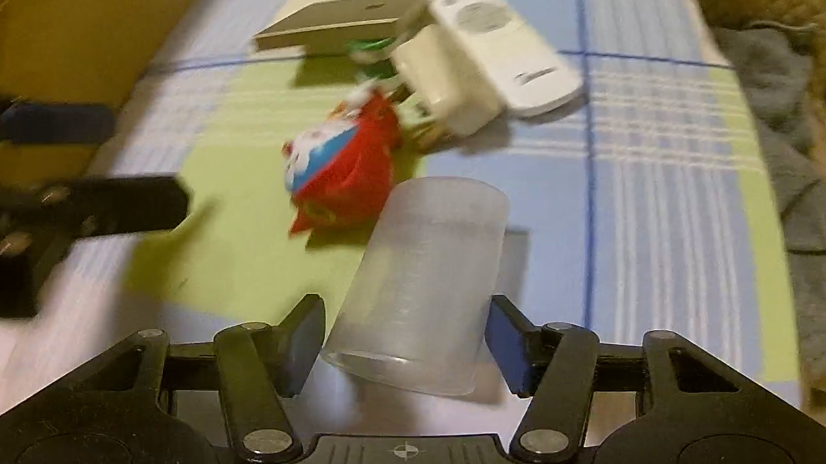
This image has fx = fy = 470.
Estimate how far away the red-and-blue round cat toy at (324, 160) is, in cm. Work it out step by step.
True size ~ 4.2 cm
Opposite edges: (285, 164), (392, 154)
Size in pixels = sqrt((392 - 285)**2 + (164 - 154)**2) = 107 px
Depth = focal length * true size / size in pixels = 470 * 4.2 / 107 = 18.4 cm
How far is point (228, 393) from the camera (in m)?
0.07
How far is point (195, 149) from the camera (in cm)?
26.4
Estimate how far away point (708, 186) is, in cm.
17.8
